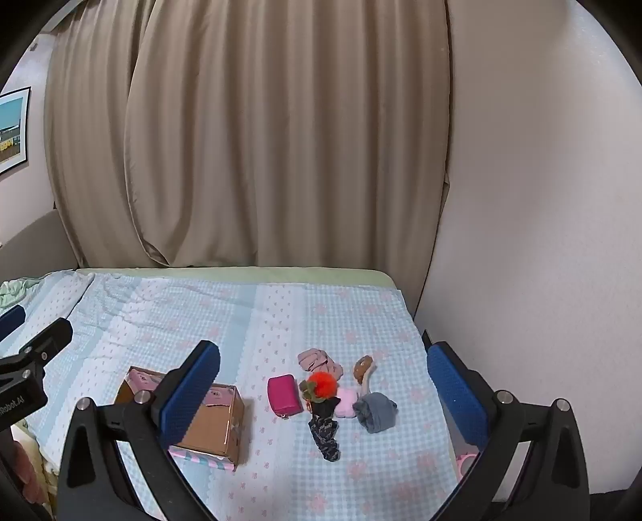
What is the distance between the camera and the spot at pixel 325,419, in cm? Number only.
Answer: 47.1
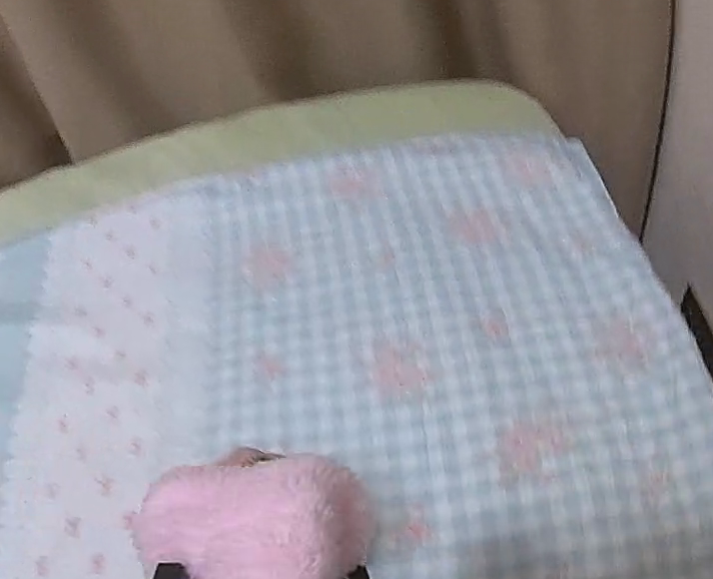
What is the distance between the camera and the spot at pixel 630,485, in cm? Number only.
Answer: 34.9
